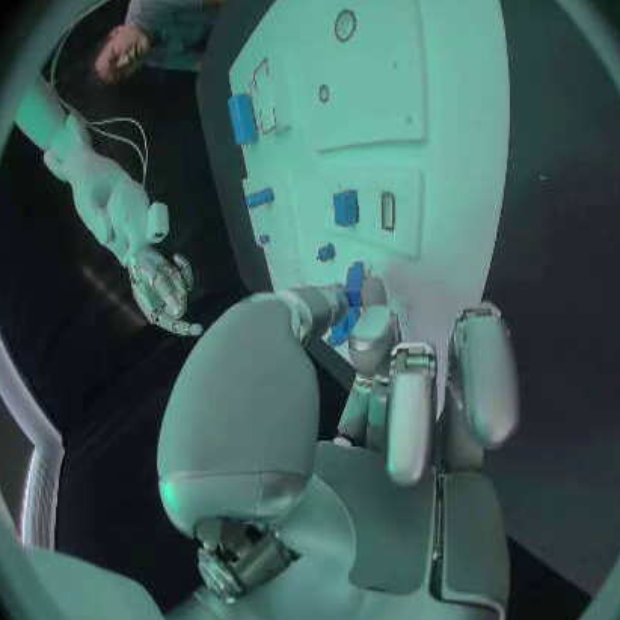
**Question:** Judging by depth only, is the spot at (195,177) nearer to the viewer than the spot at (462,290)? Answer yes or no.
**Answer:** No.

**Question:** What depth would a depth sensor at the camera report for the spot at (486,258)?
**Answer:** 3.8 inches.

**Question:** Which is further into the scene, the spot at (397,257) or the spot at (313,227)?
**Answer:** The spot at (313,227).

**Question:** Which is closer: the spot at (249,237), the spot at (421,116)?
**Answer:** The spot at (421,116).

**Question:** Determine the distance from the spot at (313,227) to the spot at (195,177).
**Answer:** 24.0 inches.

